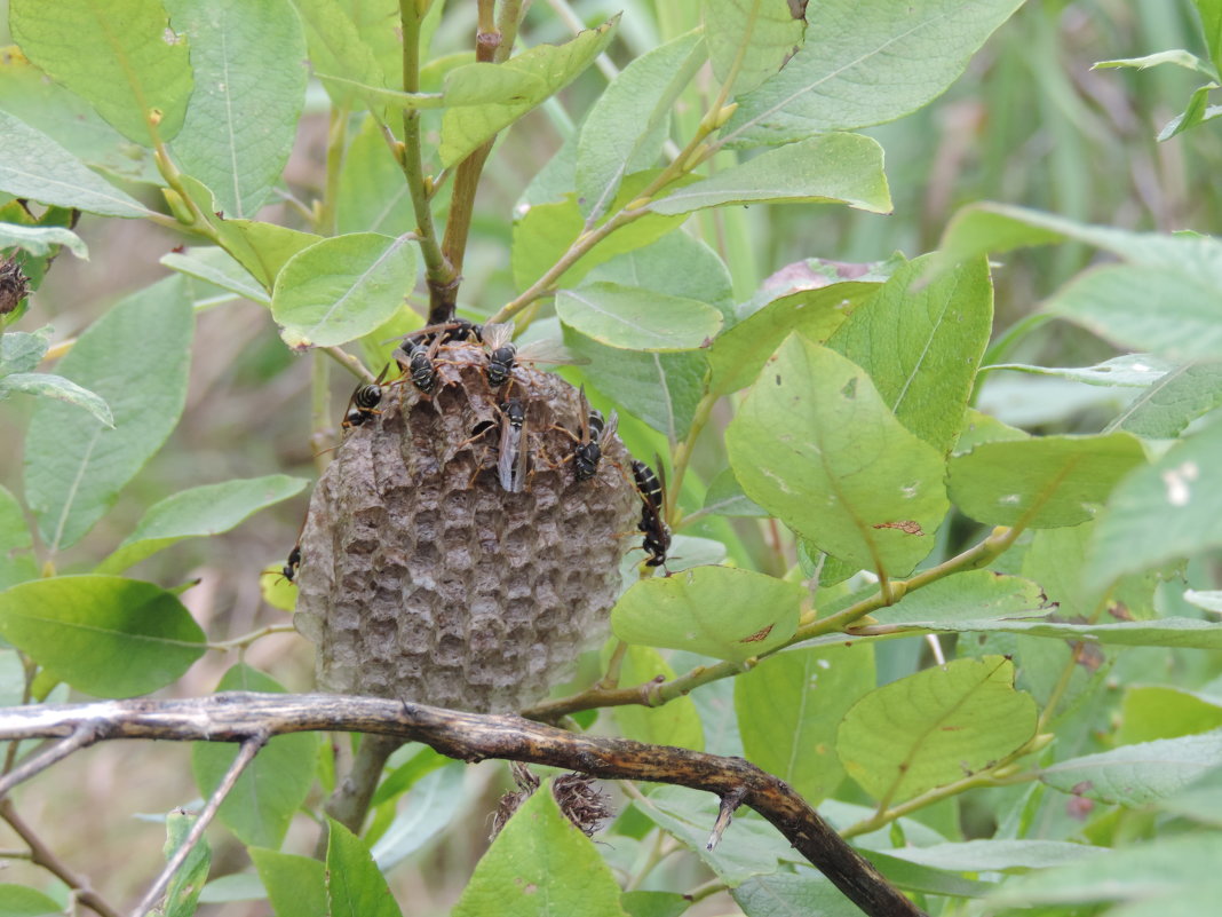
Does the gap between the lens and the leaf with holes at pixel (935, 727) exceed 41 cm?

No.

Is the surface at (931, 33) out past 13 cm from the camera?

Yes.

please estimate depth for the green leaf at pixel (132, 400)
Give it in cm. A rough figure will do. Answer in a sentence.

The green leaf at pixel (132, 400) has a depth from the camera of 33 cm.

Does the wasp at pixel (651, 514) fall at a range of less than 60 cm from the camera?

Yes.

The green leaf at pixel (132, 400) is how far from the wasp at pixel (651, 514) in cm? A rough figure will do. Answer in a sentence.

The vector from the wasp at pixel (651, 514) to the green leaf at pixel (132, 400) has a length of 10 cm.

